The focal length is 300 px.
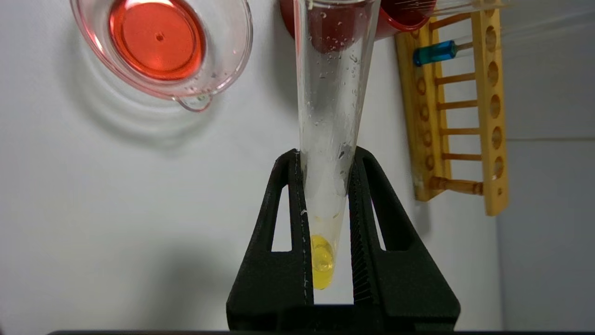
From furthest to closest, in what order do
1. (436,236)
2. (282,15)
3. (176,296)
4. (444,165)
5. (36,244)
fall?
(436,236)
(444,165)
(282,15)
(176,296)
(36,244)

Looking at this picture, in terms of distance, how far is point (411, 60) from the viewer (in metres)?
0.316

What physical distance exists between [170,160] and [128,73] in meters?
0.057

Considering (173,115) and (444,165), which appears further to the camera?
(444,165)

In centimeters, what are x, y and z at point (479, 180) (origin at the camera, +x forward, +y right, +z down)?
(45.9, 27.4, 1.4)

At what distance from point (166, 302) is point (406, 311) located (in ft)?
0.589

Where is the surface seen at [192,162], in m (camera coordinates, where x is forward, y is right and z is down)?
(0.205, -0.073, -0.006)

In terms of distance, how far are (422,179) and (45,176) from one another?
333 millimetres

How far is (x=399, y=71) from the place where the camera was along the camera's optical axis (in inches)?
12.79

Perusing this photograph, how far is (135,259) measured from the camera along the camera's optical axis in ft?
0.616

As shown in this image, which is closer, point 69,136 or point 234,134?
point 69,136

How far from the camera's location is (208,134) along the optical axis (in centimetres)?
21.0

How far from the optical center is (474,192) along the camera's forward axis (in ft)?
1.023

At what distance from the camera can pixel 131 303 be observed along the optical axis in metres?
0.188

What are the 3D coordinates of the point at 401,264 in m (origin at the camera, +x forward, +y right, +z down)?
(0.085, 0.029, 0.026)

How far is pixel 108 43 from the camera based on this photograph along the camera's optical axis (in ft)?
0.564

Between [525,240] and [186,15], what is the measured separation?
1.852 feet

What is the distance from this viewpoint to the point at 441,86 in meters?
0.348

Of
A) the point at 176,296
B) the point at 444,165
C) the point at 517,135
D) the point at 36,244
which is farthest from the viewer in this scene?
the point at 517,135

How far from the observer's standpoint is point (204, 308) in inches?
8.48

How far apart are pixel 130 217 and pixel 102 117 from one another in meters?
0.061

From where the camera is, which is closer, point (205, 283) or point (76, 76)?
point (76, 76)

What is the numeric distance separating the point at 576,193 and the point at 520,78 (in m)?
0.175
